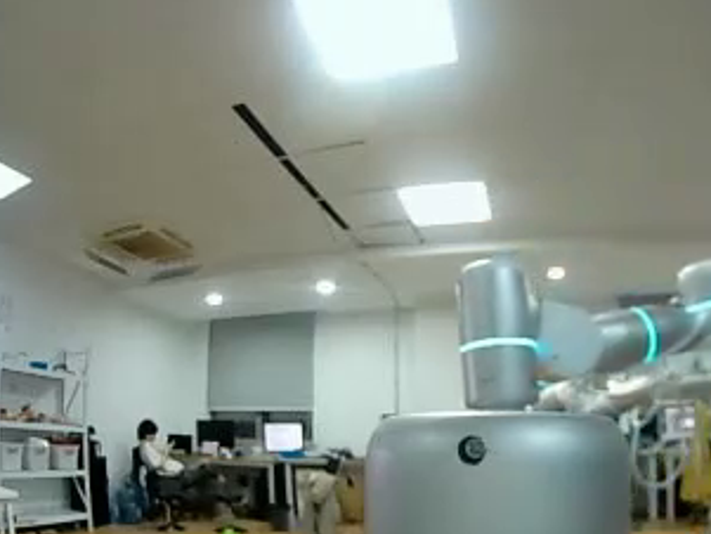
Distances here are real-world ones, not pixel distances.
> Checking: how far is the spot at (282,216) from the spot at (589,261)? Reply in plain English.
Measured in 3D, the distance from the spot at (282,216) to the spot at (589,261) is 2.72 m.
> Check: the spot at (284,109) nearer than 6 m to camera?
Yes.
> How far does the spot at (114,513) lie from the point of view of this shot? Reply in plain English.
Looking through the camera, the spot at (114,513) is about 4.47 m away.
